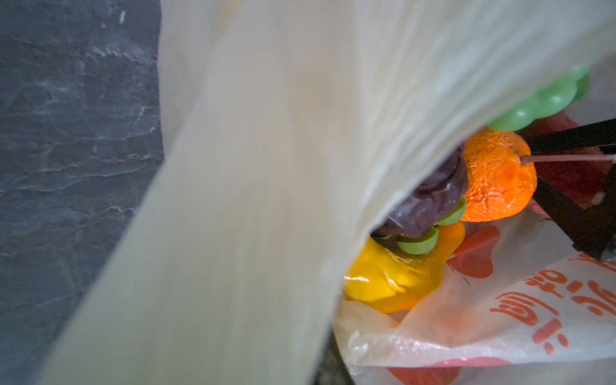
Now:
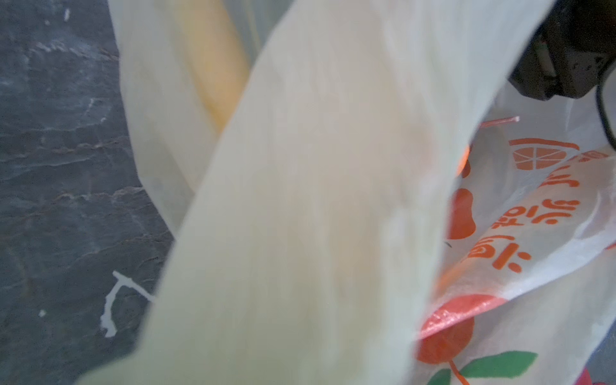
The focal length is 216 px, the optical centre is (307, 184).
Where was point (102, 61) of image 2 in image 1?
[154, 66]
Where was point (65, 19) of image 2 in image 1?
[121, 22]
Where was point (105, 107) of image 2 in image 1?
[154, 116]
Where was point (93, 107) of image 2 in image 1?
[143, 115]
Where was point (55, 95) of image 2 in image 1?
[107, 103]
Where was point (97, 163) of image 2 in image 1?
[145, 174]
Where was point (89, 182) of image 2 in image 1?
[137, 195]
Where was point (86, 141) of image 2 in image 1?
[135, 151]
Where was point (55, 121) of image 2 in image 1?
[106, 130]
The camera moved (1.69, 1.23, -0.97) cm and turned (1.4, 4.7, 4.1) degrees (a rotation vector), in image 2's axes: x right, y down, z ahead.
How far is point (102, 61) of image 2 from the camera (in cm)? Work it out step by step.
In image 1: (154, 66)
Lens distortion: small, but non-square pixels can throw off triangulation
Depth by eye ≈ 9.9 cm
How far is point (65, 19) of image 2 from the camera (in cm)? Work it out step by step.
In image 1: (121, 22)
Lens distortion: small, but non-square pixels can throw off triangulation
Depth by eye ≈ 9.5 cm
